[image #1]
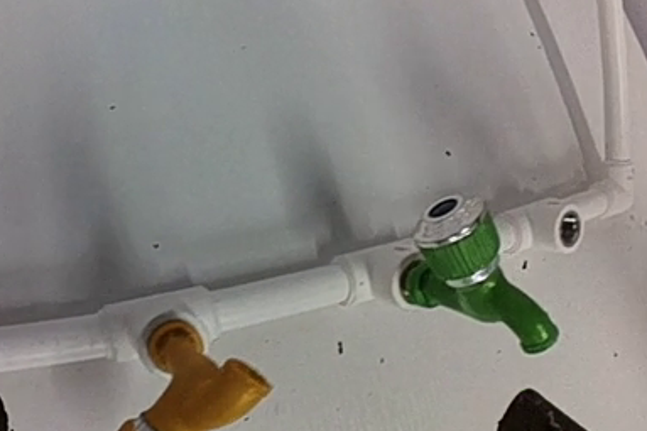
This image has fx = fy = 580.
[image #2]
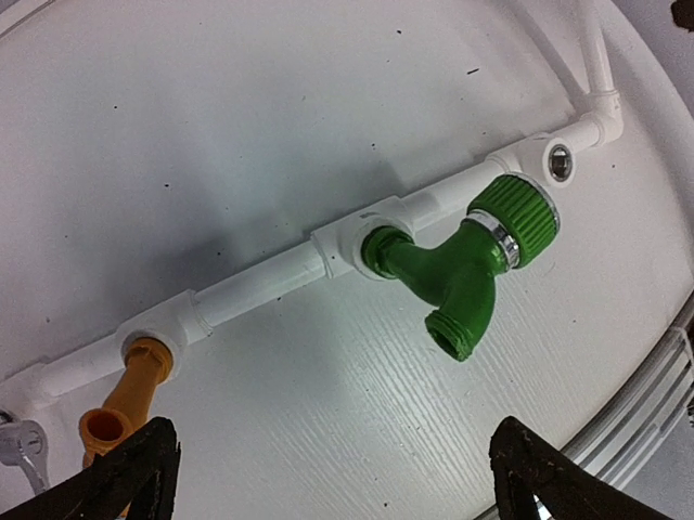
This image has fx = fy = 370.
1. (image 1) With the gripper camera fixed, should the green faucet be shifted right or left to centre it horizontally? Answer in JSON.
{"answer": "left"}
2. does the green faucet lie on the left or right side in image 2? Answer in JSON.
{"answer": "right"}
